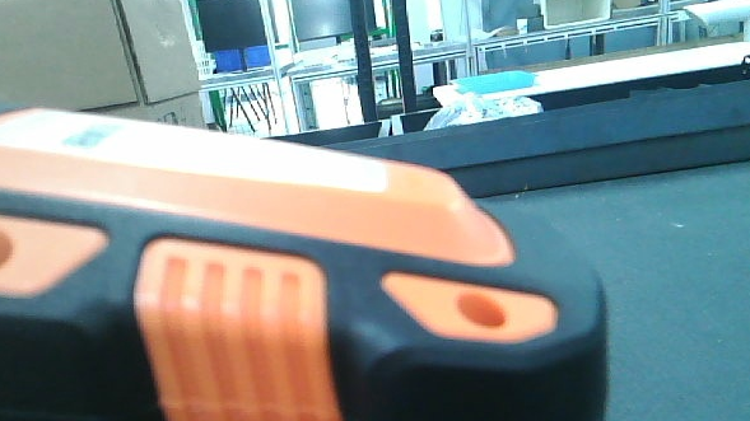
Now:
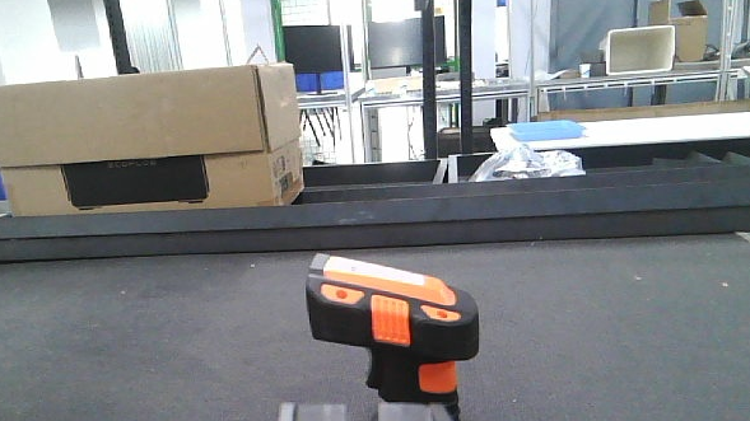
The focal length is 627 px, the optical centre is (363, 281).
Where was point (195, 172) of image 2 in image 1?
hidden
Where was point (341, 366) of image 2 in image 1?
hidden
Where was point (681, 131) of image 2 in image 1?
[642, 69]
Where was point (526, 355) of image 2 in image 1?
hidden
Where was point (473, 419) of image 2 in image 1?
out of view
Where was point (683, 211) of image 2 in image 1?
[709, 134]
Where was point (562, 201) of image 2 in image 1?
[550, 135]
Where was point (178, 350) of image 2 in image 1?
out of view
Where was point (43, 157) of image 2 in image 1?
out of view
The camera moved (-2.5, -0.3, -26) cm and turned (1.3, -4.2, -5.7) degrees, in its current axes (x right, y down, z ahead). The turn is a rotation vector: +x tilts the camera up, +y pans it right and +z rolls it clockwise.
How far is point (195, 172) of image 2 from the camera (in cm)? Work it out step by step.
In image 1: hidden, so can't triangulate
Depth by eye ≈ 105.5 cm
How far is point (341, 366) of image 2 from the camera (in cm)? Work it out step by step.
In image 1: hidden, so can't triangulate
Depth by eye ≈ 64.0 cm
